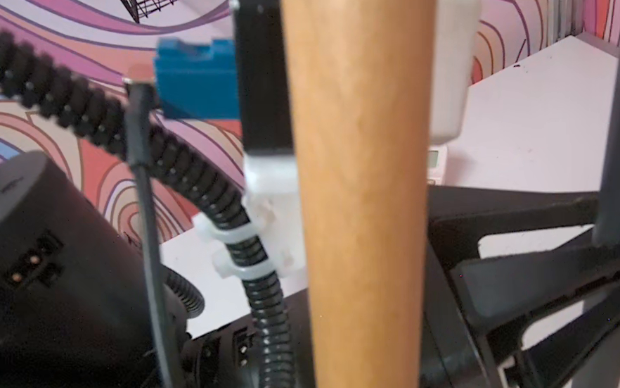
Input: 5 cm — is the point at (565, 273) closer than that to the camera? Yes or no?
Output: no
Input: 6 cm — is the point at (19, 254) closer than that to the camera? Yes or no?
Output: no
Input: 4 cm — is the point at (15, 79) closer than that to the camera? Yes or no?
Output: no
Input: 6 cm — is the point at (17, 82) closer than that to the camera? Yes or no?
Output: no
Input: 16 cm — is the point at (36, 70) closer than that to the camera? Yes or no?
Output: yes
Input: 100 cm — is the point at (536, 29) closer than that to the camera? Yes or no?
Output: yes
